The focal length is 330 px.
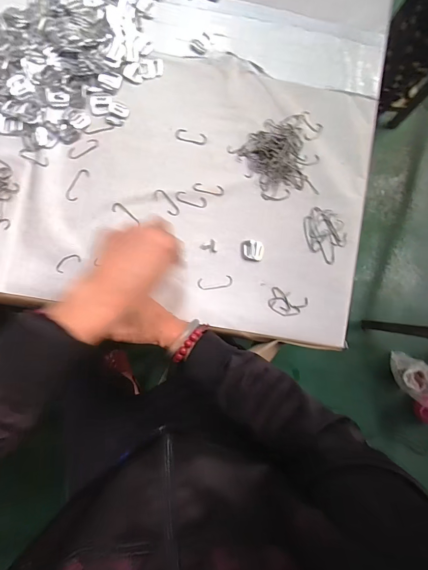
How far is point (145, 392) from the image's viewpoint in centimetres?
113.1

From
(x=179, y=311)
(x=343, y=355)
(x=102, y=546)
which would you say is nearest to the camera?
(x=102, y=546)

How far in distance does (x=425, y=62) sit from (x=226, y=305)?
0.746m

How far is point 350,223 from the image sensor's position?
1.501 ft

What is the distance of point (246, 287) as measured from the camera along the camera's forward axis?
17.80 inches

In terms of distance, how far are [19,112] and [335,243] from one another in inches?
18.45

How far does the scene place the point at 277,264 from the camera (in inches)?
17.88

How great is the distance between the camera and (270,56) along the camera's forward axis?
470 mm

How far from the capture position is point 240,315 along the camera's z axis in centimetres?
45.3

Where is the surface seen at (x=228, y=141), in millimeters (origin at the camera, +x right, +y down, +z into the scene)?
(20, -202, 460)

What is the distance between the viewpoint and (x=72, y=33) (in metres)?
0.440

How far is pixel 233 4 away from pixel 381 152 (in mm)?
1056

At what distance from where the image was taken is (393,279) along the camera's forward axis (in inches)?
50.29

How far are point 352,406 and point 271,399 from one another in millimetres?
1098

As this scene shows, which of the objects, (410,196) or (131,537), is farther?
(410,196)

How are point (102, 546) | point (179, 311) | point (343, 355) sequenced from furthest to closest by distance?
point (343, 355) > point (179, 311) > point (102, 546)

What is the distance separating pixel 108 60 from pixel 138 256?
1.083ft

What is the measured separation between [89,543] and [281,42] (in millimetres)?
609

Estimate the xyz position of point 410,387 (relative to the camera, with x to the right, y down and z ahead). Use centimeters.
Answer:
(70.2, 36.9, 116.7)

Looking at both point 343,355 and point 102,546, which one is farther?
point 343,355

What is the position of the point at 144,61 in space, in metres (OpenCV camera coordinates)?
(-0.098, -0.316, 0.460)

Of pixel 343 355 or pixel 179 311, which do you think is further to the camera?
pixel 343 355

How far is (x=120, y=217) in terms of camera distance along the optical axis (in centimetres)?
44.3
